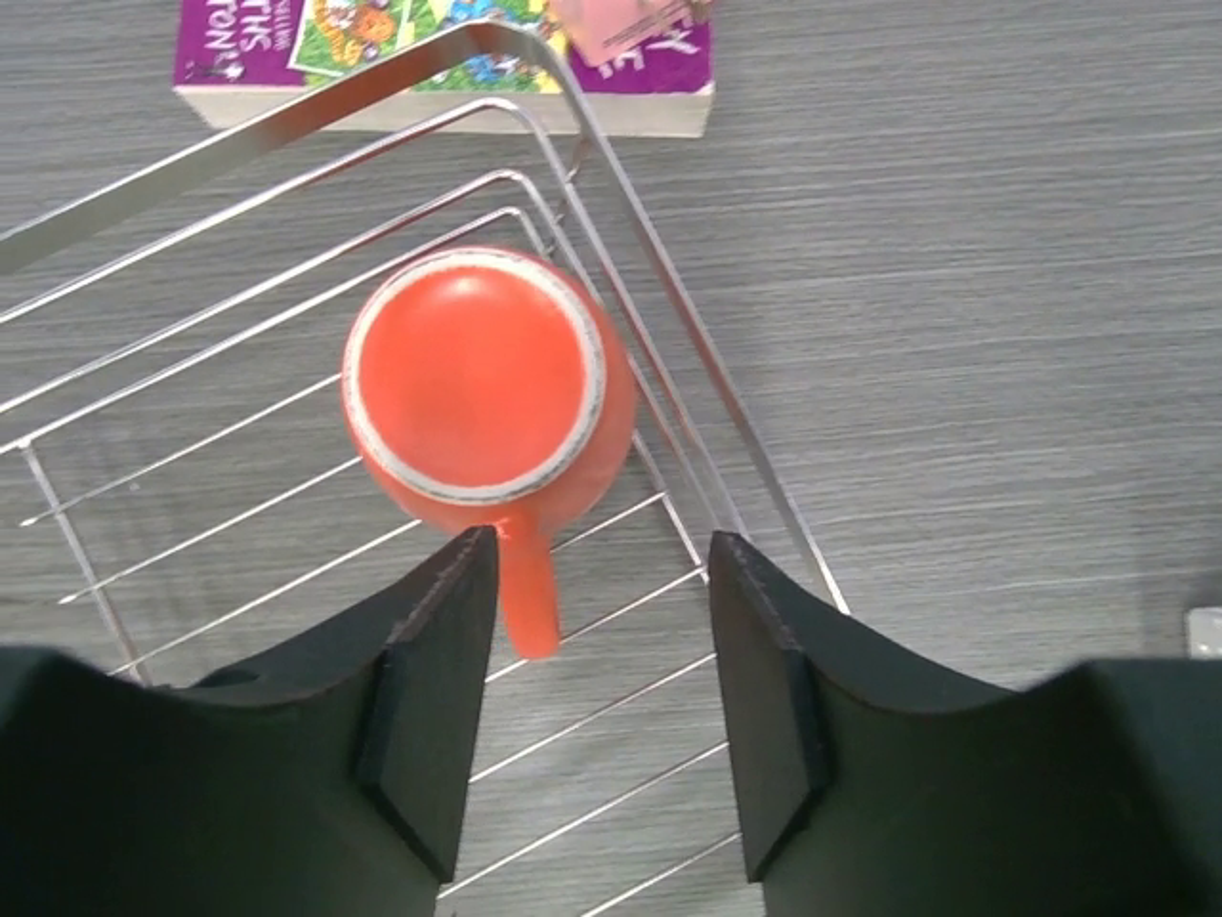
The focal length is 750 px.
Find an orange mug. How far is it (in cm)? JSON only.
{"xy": [489, 390], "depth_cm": 16.3}
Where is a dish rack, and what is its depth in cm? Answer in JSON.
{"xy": [226, 482], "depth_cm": 29.0}
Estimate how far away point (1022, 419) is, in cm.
29.6
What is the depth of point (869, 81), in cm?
30.2
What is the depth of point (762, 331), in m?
0.296
